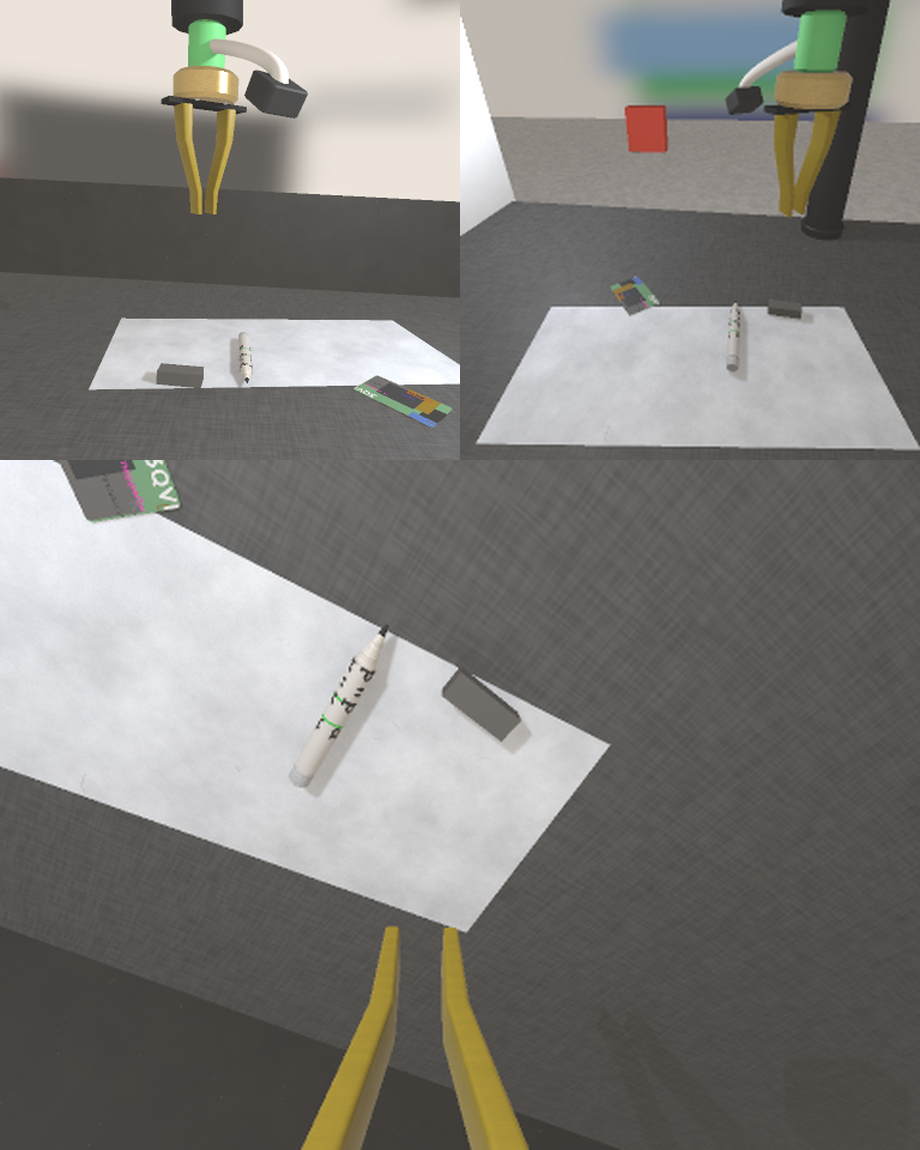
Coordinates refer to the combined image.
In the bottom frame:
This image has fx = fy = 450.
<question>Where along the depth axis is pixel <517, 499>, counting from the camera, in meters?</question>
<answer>roughly 0.239 m</answer>
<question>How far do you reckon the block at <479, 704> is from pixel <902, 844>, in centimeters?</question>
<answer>roughly 36.3 cm</answer>
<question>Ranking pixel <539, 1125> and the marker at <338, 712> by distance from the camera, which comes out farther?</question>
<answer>pixel <539, 1125></answer>
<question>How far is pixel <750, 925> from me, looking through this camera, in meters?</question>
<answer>roughly 0.420 m</answer>
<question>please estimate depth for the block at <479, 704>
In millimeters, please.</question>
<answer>roughly 282 mm</answer>
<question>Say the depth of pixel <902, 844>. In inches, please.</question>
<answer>roughly 14.7 in</answer>
